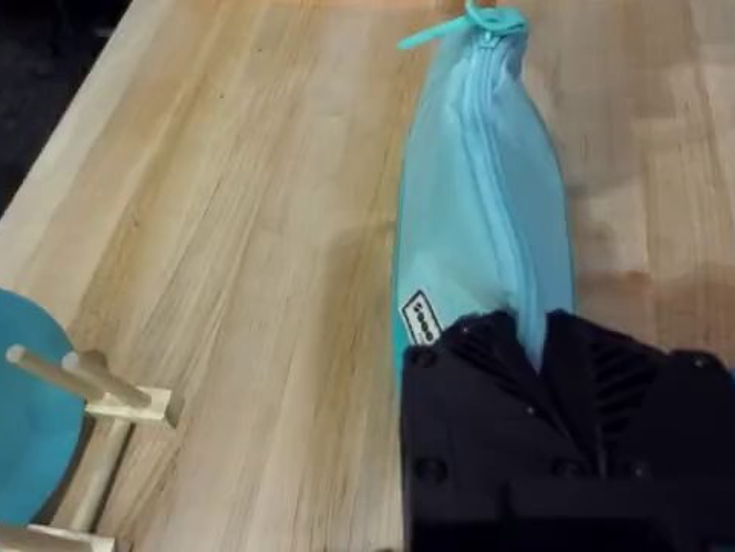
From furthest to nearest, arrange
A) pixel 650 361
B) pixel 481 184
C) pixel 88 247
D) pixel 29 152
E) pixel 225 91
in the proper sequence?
pixel 29 152 → pixel 225 91 → pixel 88 247 → pixel 481 184 → pixel 650 361

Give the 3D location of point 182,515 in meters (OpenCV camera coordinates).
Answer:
(-0.085, 0.111, 0.261)

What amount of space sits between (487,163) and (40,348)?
0.21m

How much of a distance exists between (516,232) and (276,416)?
15.5cm

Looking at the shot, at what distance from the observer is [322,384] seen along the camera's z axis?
284mm

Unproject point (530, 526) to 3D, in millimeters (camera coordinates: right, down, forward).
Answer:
(29, 44, 96)

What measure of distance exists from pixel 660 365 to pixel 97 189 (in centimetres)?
36.2

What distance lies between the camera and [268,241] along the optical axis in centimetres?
33.7

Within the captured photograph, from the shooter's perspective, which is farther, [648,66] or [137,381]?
[648,66]

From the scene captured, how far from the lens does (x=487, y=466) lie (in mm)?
119

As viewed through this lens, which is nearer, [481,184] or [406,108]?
[481,184]

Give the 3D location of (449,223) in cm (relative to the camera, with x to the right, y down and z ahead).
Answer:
(3.1, -2.0, 20.8)

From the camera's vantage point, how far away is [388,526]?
244mm

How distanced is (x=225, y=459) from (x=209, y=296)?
9.5 cm

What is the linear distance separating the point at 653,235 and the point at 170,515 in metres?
0.28

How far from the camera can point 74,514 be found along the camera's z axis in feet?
0.88

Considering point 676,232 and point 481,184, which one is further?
point 676,232

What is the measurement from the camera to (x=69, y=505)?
0.884 ft

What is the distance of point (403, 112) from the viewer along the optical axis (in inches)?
14.80

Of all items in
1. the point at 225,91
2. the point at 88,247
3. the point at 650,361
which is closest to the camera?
the point at 650,361

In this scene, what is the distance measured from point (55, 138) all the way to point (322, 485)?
12.78 inches

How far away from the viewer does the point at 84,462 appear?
27.9cm

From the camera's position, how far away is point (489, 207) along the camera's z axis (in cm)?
19.9
